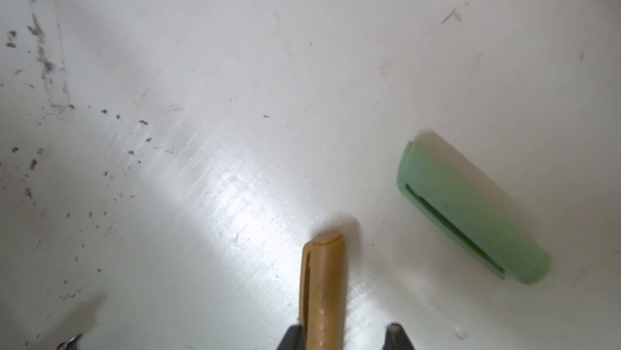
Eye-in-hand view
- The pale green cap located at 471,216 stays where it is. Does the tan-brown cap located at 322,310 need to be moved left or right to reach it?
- right
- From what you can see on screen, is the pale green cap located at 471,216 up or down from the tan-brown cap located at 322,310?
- up
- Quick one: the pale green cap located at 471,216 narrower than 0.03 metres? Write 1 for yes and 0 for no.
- 1
